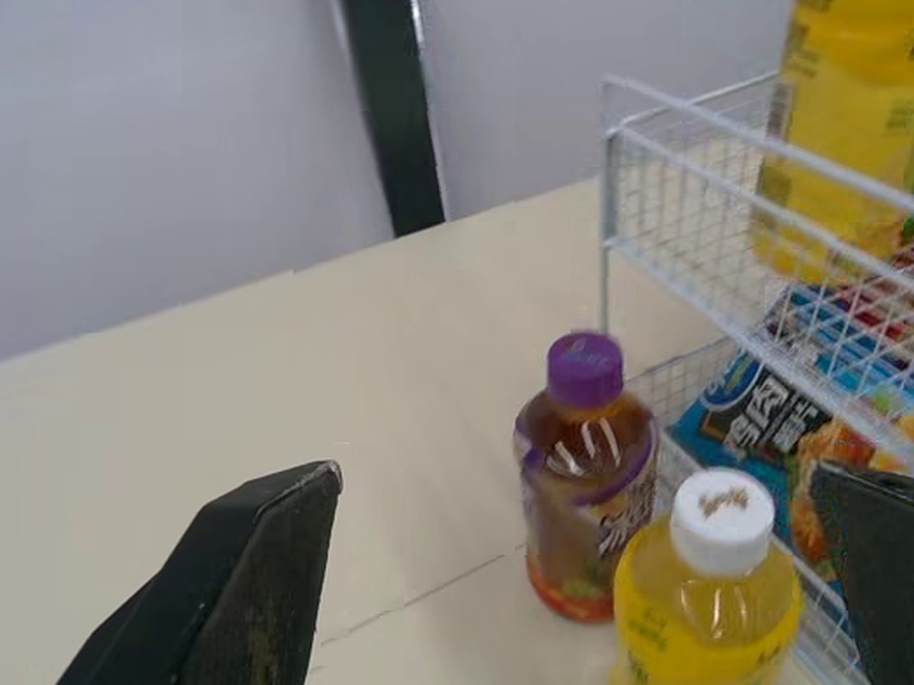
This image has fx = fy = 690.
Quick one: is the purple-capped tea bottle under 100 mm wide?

yes

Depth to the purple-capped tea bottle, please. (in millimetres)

277

